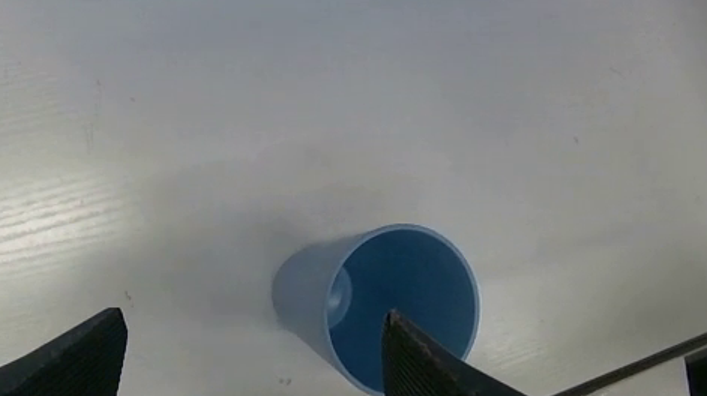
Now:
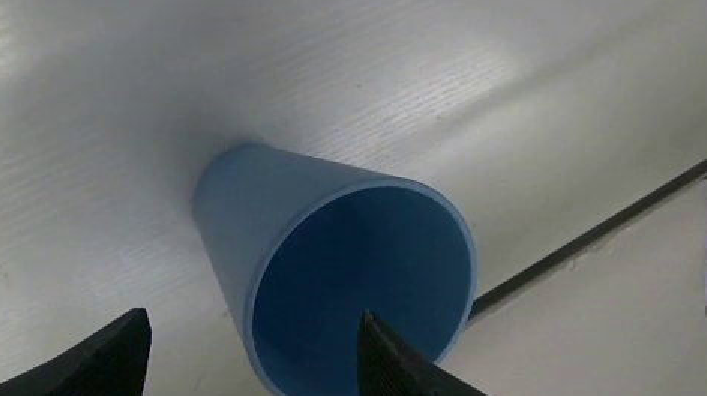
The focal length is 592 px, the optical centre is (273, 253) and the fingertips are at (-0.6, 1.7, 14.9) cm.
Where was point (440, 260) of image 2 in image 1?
[454, 309]
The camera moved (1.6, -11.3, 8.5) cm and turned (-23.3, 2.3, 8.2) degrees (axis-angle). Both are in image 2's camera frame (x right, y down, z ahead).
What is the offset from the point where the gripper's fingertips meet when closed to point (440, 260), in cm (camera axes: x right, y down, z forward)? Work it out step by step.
In image 1: (454, 309)
Lens distortion: small
Corrected for the turn = (454, 309) rotated by (23.3, -2.3, -8.2) degrees = (426, 37)
Shift in y = 37 - 260 = -223 px
Pixels from centre = 37 - 253 = -216 px
Depth = (focal length * move down - pixels from centre * move ahead) / shift = (592 * (-11.3) - (-216) * 8.5) / (-223) = (-6689.6 - (-1836)) / (-223) = -4853.6 / (-223) = 21.8 cm
Right of the camera = (x - centre x) * depth / focal length = (440 - 273) * 21.8 / 592 = 6.1 cm
Down from the camera = (y - centre y) * depth / focal length = (260 - 253) * 21.8 / 592 = 0.3 cm
Offset = (right, down, depth) - fingertips = (6.1, 0.3, 21.8) - (-0.6, 1.7, 14.9) = (6.7, -1.4, 6.9) cm
Between the fingers? no
